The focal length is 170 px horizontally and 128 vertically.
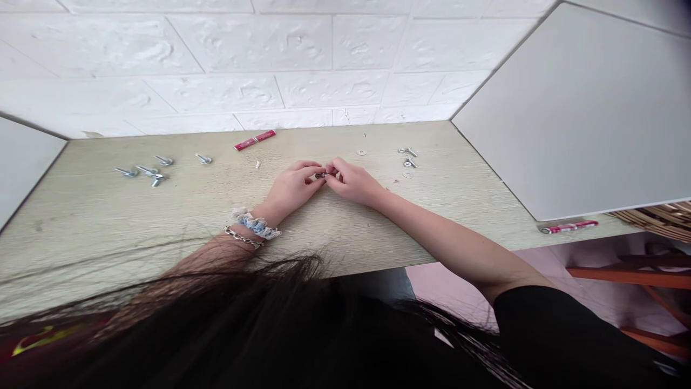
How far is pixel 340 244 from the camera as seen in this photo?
0.876ft

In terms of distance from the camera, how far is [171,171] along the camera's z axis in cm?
33.3

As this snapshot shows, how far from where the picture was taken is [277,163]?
34.5 centimetres

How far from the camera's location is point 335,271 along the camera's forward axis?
24.9cm

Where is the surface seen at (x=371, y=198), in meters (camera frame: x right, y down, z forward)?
(0.049, 0.006, 0.259)

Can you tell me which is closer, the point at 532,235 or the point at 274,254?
the point at 274,254

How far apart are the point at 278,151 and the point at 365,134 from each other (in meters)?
0.206

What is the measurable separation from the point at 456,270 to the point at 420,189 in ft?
0.592

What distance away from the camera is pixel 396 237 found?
27.7 centimetres

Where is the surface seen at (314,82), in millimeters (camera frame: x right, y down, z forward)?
(-43, -261, 300)

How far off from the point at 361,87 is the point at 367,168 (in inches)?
7.78

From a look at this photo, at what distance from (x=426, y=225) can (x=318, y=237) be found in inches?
6.31

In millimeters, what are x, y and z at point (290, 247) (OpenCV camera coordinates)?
(-75, 104, 260)

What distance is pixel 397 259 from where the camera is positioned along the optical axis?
25.9 centimetres

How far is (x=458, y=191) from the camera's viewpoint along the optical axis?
0.333 meters

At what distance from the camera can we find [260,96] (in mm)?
315

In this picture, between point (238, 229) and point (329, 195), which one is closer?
point (238, 229)

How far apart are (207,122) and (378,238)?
0.460 m

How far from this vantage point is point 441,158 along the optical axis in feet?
1.235

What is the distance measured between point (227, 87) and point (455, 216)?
1.623 ft
